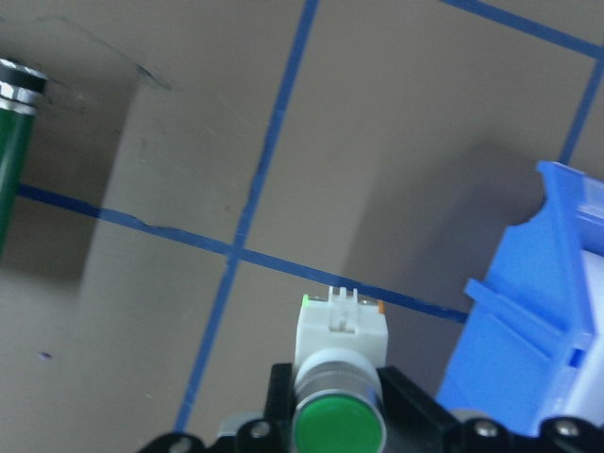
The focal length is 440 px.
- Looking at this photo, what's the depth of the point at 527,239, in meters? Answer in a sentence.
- The point at 527,239 sits 0.332 m from the camera.
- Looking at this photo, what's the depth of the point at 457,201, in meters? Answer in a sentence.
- The point at 457,201 sits 0.362 m from the camera.
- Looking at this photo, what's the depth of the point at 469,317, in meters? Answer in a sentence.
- The point at 469,317 sits 0.375 m from the camera.
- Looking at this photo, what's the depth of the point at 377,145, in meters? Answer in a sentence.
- The point at 377,145 sits 0.351 m from the camera.
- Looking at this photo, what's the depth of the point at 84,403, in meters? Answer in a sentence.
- The point at 84,403 sits 0.372 m from the camera.
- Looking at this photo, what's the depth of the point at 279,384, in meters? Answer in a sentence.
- The point at 279,384 sits 0.139 m from the camera.
